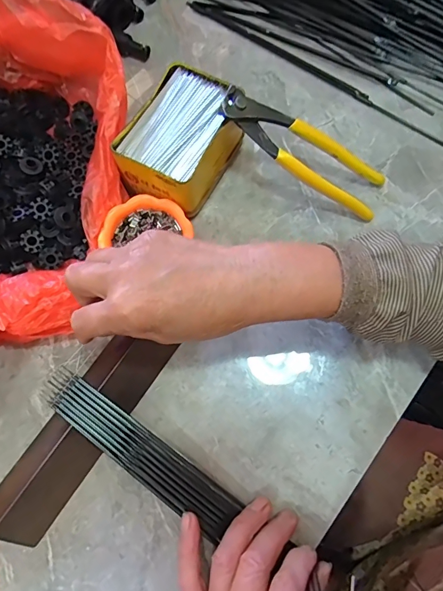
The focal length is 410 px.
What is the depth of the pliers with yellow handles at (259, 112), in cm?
36.1
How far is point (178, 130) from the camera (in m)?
0.341
